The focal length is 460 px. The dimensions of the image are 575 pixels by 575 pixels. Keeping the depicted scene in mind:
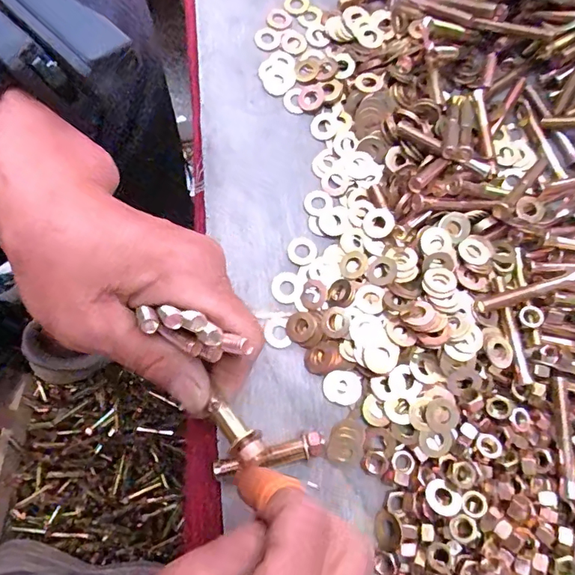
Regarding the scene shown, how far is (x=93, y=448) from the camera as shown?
57.7 centimetres

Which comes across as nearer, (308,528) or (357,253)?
(308,528)

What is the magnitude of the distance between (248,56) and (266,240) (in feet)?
0.406

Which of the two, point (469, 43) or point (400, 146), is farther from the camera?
point (469, 43)

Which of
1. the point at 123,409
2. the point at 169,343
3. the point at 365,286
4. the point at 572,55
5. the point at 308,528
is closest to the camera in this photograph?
the point at 308,528

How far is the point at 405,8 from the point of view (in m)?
0.294

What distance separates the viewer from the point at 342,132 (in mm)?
278

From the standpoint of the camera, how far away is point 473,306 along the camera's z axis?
237 mm

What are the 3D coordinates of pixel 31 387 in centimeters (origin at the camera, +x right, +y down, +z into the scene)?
(-34.7, 13.6, 62.2)

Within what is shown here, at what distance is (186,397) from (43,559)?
490 mm

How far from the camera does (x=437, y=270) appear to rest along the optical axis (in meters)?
0.245

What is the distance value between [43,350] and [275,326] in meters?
0.399

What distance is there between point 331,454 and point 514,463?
89 millimetres

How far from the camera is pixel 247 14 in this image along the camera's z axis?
296 millimetres

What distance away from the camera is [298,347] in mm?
248

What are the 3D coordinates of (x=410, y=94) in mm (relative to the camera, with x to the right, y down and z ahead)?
(72, -113, 270)

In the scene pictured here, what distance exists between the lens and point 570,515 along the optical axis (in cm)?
22.3

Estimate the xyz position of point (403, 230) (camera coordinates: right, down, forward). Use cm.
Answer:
(6.3, -3.1, 24.9)

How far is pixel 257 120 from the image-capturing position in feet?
0.917

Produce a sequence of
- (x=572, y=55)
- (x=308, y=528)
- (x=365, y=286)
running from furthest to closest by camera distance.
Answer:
1. (x=572, y=55)
2. (x=365, y=286)
3. (x=308, y=528)

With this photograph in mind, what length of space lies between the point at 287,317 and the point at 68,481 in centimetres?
47.1

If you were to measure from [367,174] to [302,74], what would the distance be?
0.079 meters

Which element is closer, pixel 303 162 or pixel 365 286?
pixel 365 286
